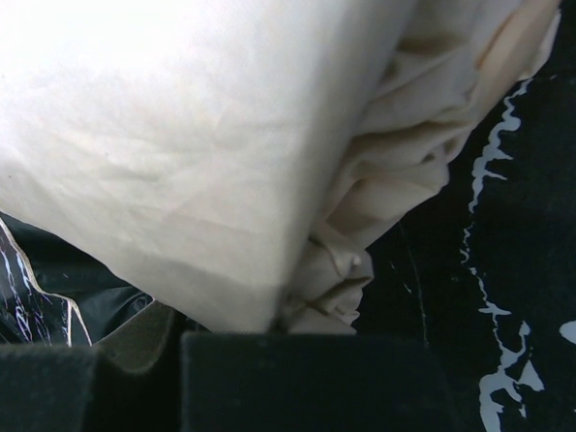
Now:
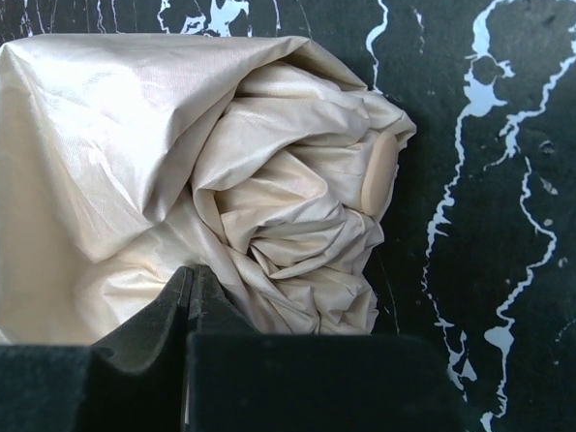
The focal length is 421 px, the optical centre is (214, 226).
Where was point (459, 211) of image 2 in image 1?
[527, 139]
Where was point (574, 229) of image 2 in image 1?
out of view
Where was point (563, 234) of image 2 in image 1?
out of view
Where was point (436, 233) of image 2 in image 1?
[486, 176]
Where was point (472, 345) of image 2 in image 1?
[539, 342]
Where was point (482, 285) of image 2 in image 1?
[562, 255]
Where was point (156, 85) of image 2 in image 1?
out of view
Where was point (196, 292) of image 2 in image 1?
moved
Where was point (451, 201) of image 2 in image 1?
[515, 124]
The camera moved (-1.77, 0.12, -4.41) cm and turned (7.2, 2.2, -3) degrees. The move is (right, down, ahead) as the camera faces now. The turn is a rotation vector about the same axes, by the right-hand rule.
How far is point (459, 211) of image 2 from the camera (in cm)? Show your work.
Same point in image 1: (527, 139)
Lens distortion: small
Without the rotation = (527, 139) rotated by (-7.2, -2.2, 3) degrees = (501, 210)
Parallax in x = 501 - 459 = 42 px
Pixels from centre = 501 - 214 = 287 px
Depth = (focal length * move right - pixels from centre * move ahead) / parallax = (421 * (-1.77) - 287 * (-4.41)) / 42 = (-745.17 - (-1265.67)) / 42 = 520.5 / 42 = 12.4 cm
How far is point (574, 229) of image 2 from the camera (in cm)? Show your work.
Same point in image 1: out of view, so can't triangulate
Estimated depth ~ 10.6 cm
